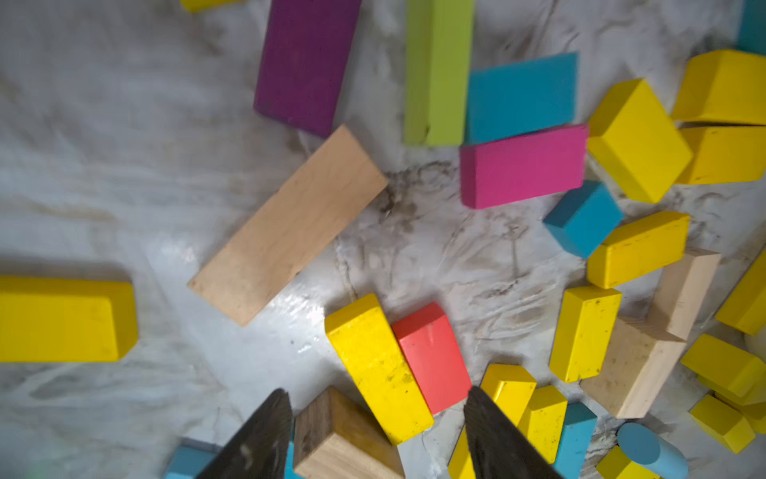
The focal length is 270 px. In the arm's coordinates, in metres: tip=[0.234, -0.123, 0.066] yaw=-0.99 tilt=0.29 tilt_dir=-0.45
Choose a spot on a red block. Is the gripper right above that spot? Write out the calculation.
Red block: pixel (431, 357)
Going straight down, the gripper lands at: (357, 328)
Offset right in the picture: about 0.041 m
Offset up in the picture: about -0.023 m
Picture right, in the arm's axes = (cos(yaw), sin(yaw)) = (cos(-0.99), sin(-0.99)) = (0.549, -0.836)
Picture up, in the arm's axes = (-sin(yaw), cos(yaw)) = (0.836, 0.549)
Move = offset right * picture right + offset up * picture up = 0.041 * (0.549, -0.836) + (-0.023) * (0.836, 0.549) = (0.003, -0.047) m
New position = tip + move = (0.234, -0.123) + (0.003, -0.047) = (0.237, -0.170) m
Distance to move = sqrt(0.003^2 + (-0.047)^2) = 0.047 m
Lined up (within 0.02 m)? 0.047 >= 0.02, so no
